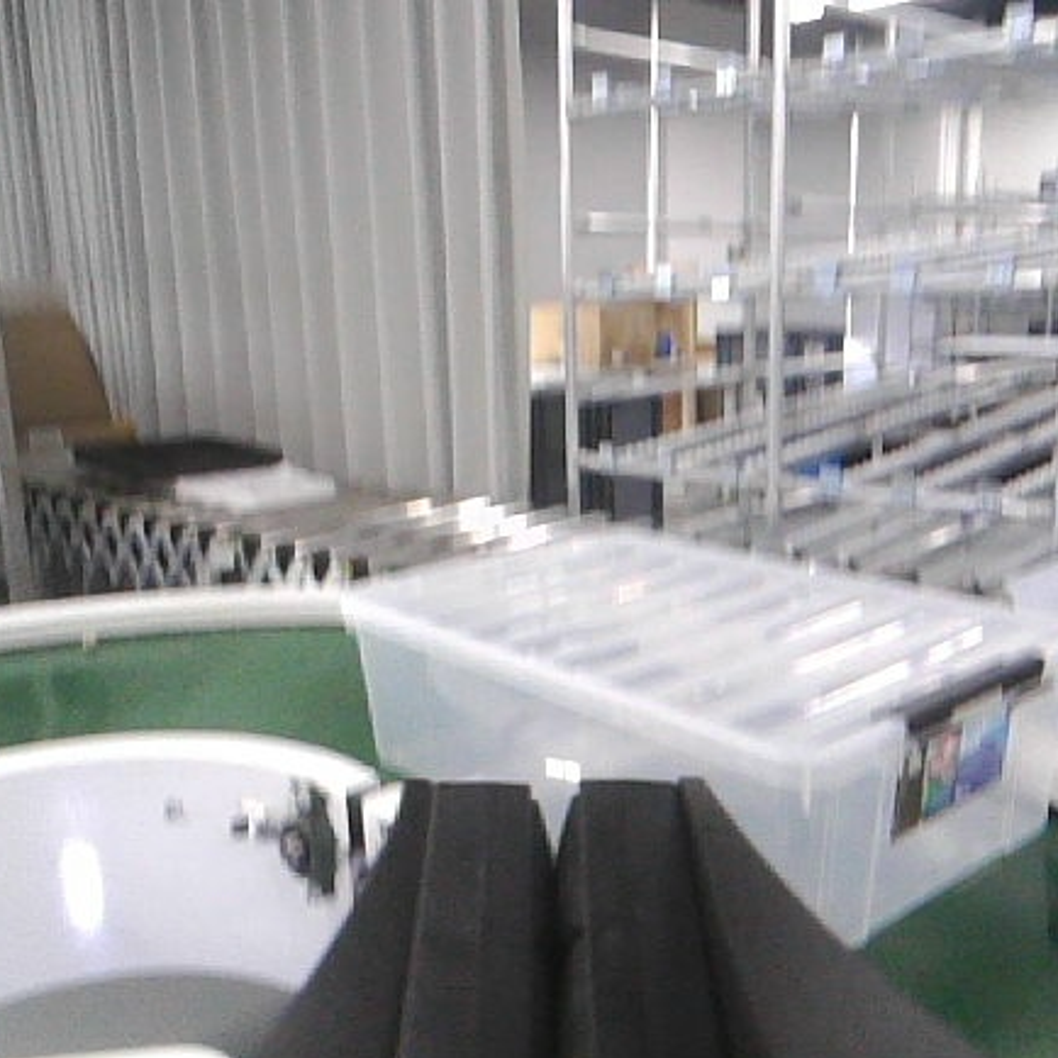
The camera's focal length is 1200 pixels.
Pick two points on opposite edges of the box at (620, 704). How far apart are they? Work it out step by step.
True span: about 61.1 cm
Edges: (361, 644), (1045, 802)
Apparent span = sqrt((1045 - 361)^2 + (802 - 644)^2) = 702 px
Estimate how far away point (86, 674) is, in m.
1.478
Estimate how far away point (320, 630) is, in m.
1.614
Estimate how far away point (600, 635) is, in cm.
108.8
